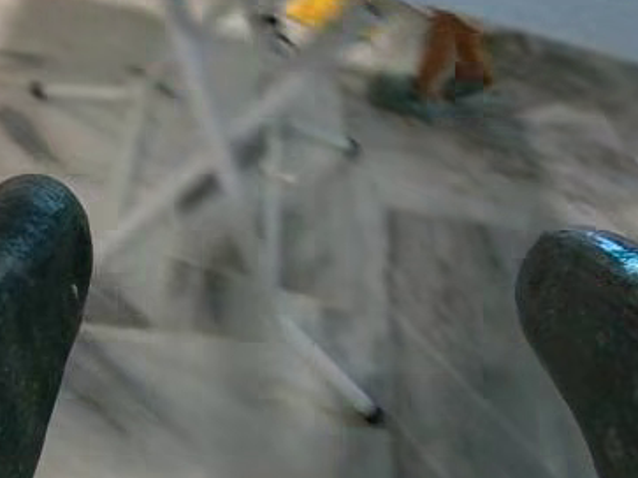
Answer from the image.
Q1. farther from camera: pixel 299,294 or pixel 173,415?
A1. Pixel 299,294

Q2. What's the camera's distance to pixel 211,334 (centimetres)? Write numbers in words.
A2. One hundred centimetres

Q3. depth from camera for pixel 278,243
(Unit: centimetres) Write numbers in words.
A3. One hundred fifteen centimetres

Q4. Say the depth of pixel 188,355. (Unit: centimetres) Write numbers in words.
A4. Ninety-seven centimetres

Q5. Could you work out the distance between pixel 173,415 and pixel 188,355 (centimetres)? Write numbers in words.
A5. Nine centimetres

